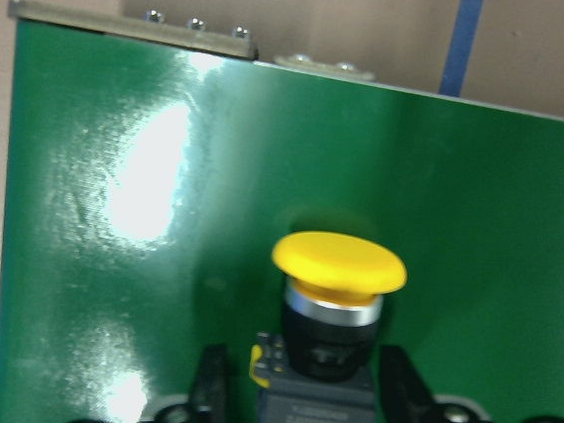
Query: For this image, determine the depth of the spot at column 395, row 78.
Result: 8.4 in
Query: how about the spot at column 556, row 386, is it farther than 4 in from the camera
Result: yes
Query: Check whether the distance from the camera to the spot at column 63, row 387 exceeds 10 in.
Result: no
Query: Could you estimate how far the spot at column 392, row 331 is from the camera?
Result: 6.5 in
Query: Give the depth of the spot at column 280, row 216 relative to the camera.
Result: 6.2 in
